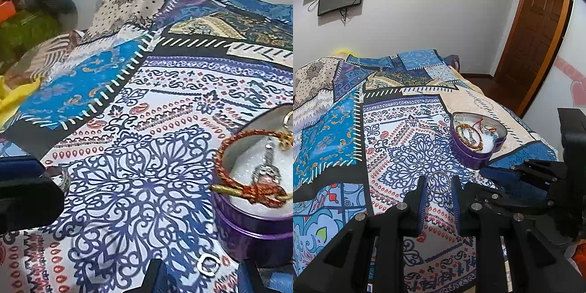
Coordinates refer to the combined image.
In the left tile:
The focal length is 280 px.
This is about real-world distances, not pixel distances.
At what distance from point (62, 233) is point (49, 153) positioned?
0.076 metres

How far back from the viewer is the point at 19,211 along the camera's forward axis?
89 millimetres

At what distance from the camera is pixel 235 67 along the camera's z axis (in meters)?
0.244

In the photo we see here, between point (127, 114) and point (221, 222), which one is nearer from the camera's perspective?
point (221, 222)

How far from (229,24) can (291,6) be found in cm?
53.2

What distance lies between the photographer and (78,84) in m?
0.284

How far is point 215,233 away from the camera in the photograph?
13.1 cm

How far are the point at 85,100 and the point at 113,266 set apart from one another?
176 millimetres

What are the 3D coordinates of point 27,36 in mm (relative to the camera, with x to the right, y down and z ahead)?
(-719, -671, 1447)

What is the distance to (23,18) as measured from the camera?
1396 millimetres

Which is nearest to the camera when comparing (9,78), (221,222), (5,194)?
(5,194)

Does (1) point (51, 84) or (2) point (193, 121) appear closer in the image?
(2) point (193, 121)

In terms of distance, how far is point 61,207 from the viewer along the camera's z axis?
0.100 metres

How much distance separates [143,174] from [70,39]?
993mm

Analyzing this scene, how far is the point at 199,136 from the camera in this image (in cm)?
19.1

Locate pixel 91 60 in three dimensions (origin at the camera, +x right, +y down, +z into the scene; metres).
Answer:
(-0.069, -0.105, 0.320)

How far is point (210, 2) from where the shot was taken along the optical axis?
1.777 ft
